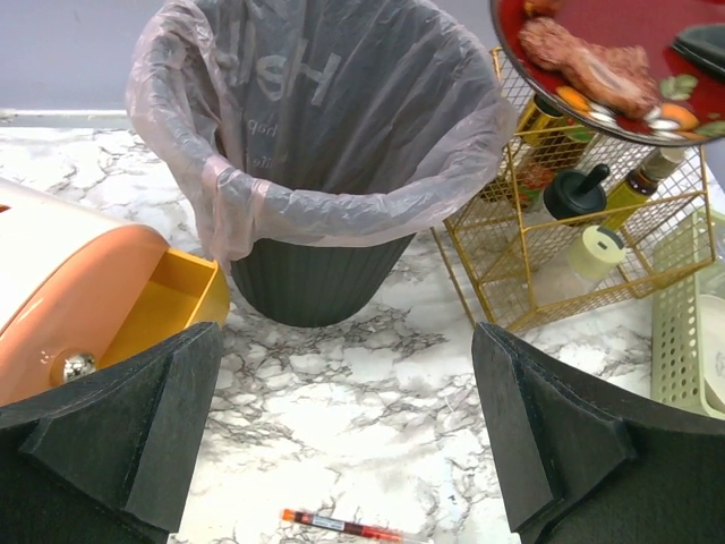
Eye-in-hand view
Depth-wise, pixel (639, 372) or pixel (431, 92): which comes first?
(A) pixel (639, 372)
(B) pixel (431, 92)
(B) pixel (431, 92)
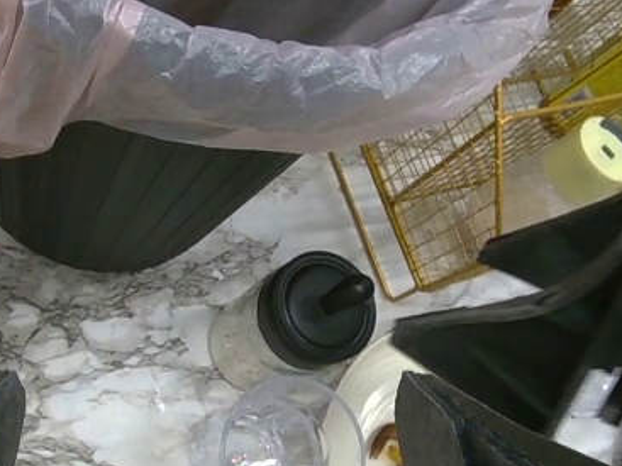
Depth-wise, pixel (16, 255) or pixel (595, 288): which comes first?
(A) pixel (16, 255)
(B) pixel (595, 288)
(B) pixel (595, 288)
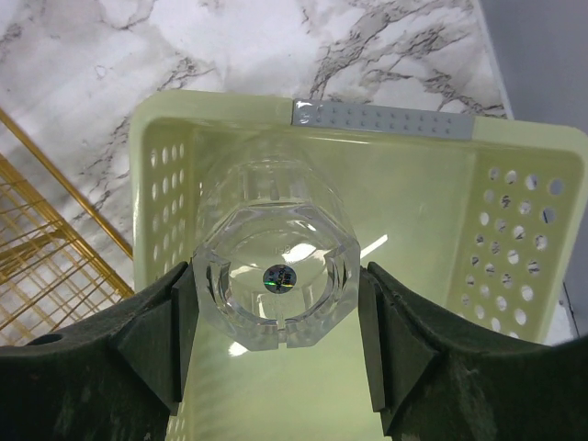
Depth-wise, pixel (242, 367) or pixel (501, 273): which comes first?
(A) pixel (242, 367)
(B) pixel (501, 273)
(B) pixel (501, 273)
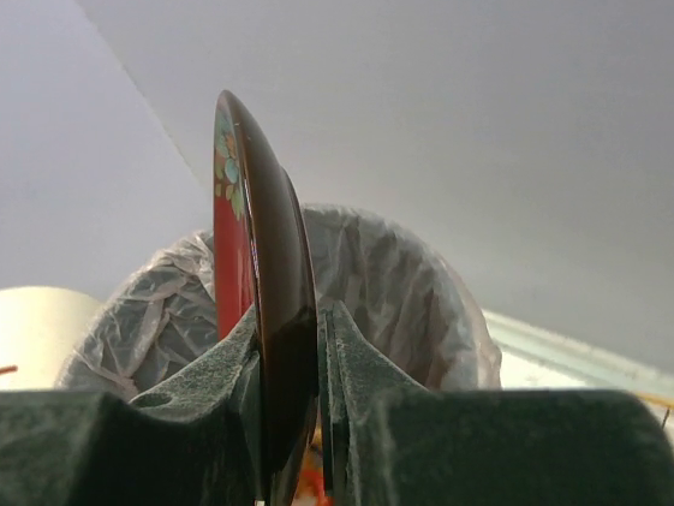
Depth-wise, pixel (143, 114) or pixel (42, 11): which comes first?
(A) pixel (143, 114)
(B) pixel (42, 11)
(B) pixel (42, 11)
